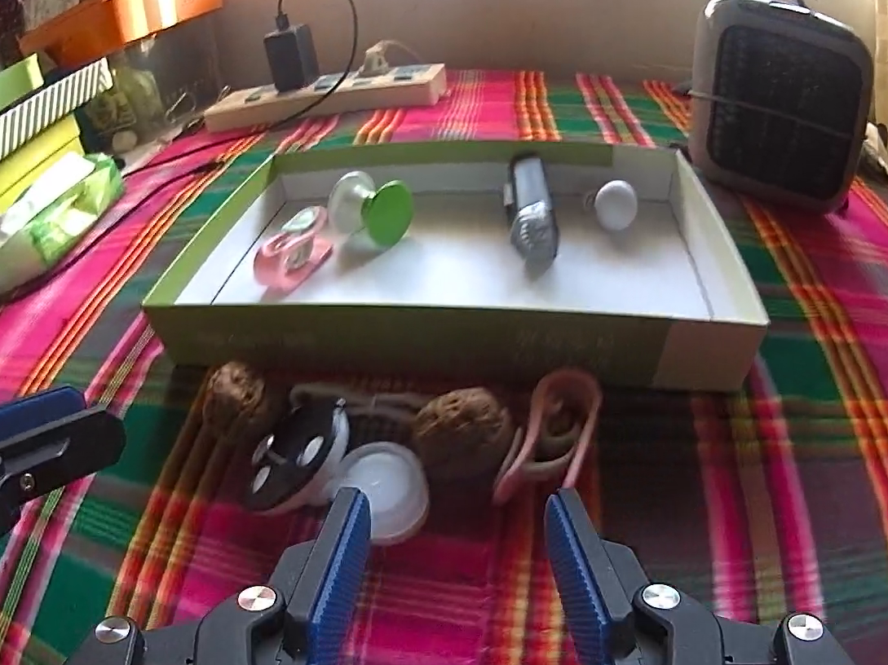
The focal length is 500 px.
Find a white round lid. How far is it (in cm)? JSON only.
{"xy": [386, 482], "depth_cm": 14.1}
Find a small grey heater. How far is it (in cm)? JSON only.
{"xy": [779, 135], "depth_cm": 22.9}
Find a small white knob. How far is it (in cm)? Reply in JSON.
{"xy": [616, 204], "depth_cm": 23.2}
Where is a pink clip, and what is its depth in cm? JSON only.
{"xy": [551, 437], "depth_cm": 15.2}
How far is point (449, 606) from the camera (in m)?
0.13
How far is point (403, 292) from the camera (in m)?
0.22
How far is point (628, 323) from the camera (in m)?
0.15
